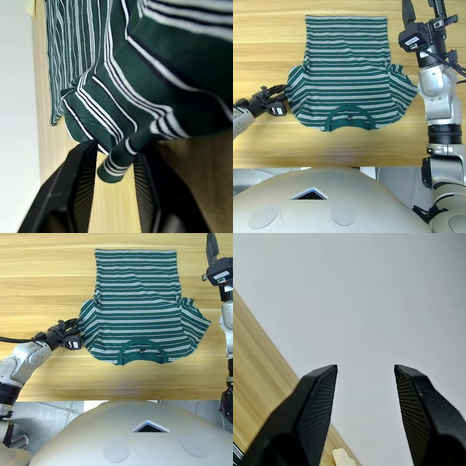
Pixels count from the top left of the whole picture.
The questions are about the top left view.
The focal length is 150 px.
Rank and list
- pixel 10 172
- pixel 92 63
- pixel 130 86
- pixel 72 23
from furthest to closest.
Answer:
pixel 10 172, pixel 72 23, pixel 92 63, pixel 130 86

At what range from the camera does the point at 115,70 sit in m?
0.098

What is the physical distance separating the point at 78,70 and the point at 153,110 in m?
0.132

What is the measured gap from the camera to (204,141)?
0.225 feet

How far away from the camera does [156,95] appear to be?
7.2 centimetres

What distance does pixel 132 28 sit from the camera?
0.085 meters

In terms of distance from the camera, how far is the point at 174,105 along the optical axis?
0.220ft

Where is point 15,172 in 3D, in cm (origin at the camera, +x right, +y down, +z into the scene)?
(-38.4, 21.6, 53.7)

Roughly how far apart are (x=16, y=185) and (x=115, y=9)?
66.8cm

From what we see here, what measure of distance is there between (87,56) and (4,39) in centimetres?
59.6

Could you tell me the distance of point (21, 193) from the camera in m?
0.540

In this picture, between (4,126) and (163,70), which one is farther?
(4,126)

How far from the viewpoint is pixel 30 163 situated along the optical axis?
0.567 m

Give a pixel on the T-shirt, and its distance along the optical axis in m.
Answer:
[187,82], 0.061 m

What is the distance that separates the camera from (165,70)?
0.069m

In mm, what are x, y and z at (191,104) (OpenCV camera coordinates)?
(31, -5, 62)

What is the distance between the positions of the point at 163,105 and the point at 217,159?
34mm

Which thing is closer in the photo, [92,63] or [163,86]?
[163,86]
